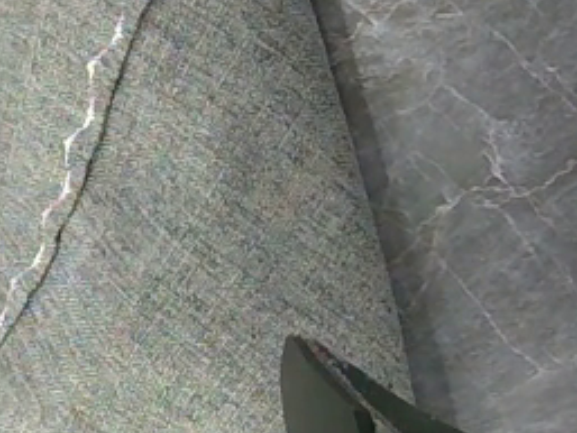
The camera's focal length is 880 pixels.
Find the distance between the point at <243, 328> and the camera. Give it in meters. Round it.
~0.21 metres

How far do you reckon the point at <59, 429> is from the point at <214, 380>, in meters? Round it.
~0.05 metres

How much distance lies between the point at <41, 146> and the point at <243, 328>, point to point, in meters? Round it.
~0.07 metres

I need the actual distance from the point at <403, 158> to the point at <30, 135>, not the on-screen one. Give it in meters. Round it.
~0.10 metres

